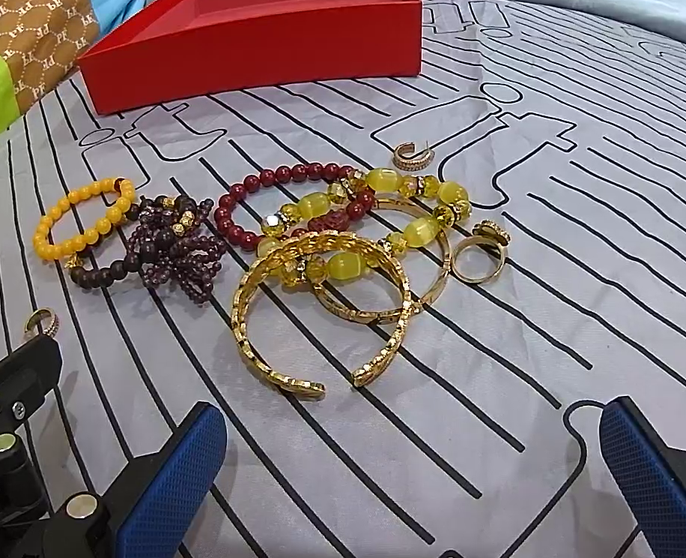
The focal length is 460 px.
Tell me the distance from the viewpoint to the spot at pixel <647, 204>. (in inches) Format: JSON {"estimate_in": 7}
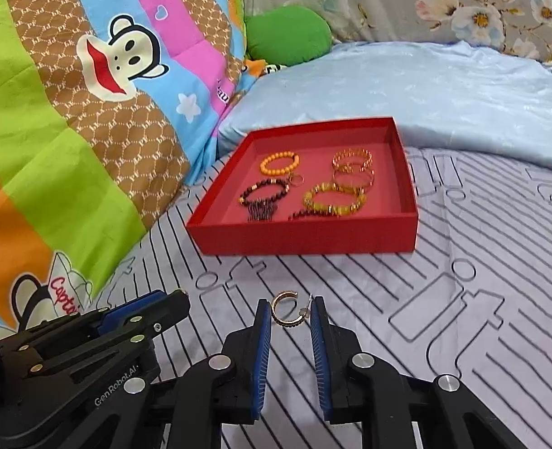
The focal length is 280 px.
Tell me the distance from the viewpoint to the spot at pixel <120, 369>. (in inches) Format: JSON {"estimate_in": 3}
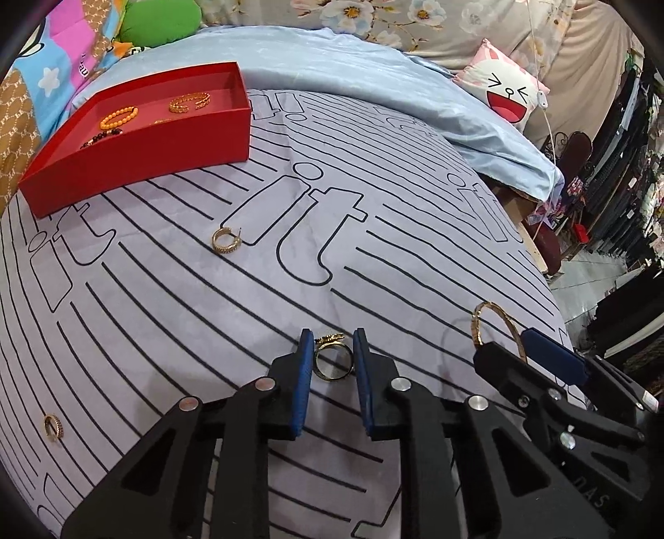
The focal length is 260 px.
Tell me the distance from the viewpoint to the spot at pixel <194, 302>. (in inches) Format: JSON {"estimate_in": 5}
